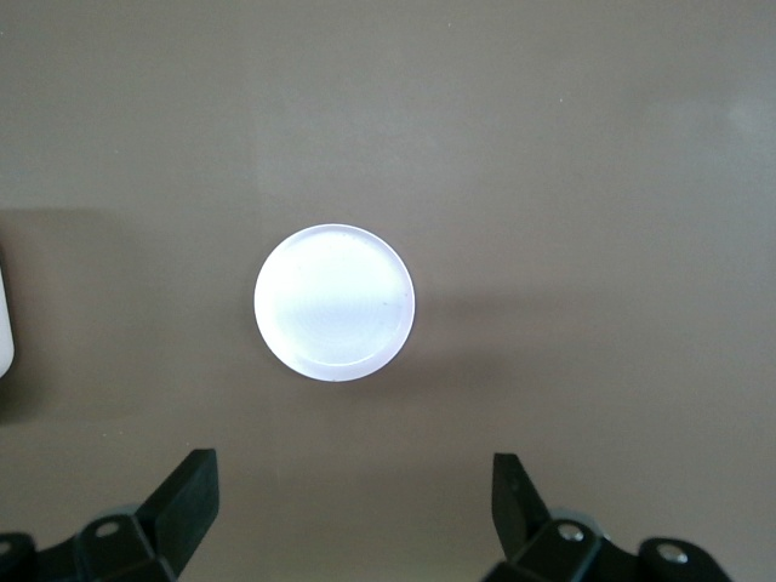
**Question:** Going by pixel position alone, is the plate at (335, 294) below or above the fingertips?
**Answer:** above

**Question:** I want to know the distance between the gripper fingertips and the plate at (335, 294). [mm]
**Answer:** 400 mm

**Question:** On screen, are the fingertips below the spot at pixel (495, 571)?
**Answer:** no

